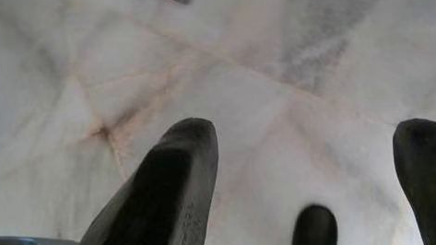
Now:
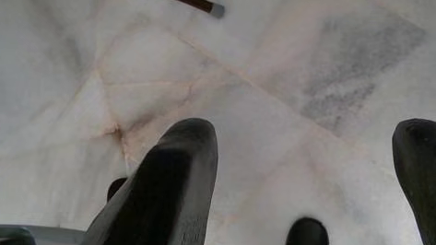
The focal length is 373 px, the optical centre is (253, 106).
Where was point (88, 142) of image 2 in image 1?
[76, 145]
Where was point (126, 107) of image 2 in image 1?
[109, 104]
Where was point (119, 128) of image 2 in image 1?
[104, 127]
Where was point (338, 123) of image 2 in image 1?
[318, 84]
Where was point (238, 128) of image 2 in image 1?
[221, 105]
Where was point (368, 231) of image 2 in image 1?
[363, 181]
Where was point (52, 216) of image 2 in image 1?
[51, 225]
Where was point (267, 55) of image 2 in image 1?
[239, 31]
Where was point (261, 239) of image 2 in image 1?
[261, 208]
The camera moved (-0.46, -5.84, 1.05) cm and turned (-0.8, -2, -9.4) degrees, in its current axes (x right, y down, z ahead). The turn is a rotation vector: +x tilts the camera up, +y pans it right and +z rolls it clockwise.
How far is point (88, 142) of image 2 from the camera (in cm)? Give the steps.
In image 1: (76, 145)
Lens distortion: small
Without the rotation = (76, 145) rotated by (0.8, 2, 9.4) degrees = (88, 111)
Shift in y = 111 − 142 = -31 px
Pixels from centre = 111 − 106 = 5 px
Depth = (focal length × move down − pixels from centre × move ahead) / shift = (373 × (-5.84) − 5 × 1.05) / (-31) = (-2178.32 − 5.25) / (-31) = -2183.57 / (-31) = 70.4 cm
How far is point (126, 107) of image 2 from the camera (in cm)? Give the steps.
In image 1: (109, 104)
Lens distortion: small
Without the rotation = (109, 104) rotated by (0.8, 2, 9.4) degrees = (126, 77)
Shift in y = 77 − 107 = -30 px
Pixels from centre = 77 − 106 = -29 px
Depth = (focal length × move down − pixels from centre × move ahead) / shift = (373 × (-5.84) − (-29) × 1.05) / (-30) = (-2178.32 − (-30.45)) / (-30) = -2147.87 / (-30) = 71.6 cm
